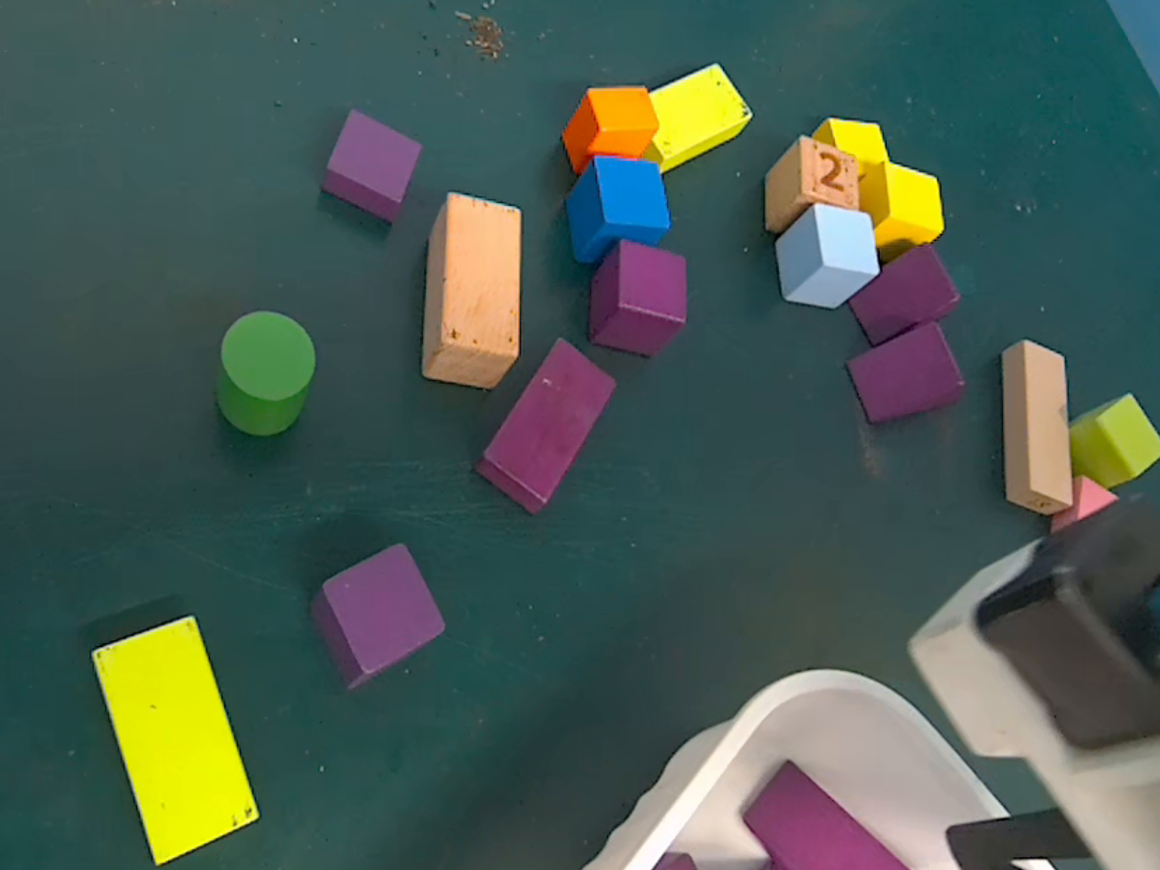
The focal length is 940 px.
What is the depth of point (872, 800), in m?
0.324
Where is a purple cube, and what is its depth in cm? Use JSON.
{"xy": [371, 611], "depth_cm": 28.4}
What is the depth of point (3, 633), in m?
0.275
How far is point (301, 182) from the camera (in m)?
0.357
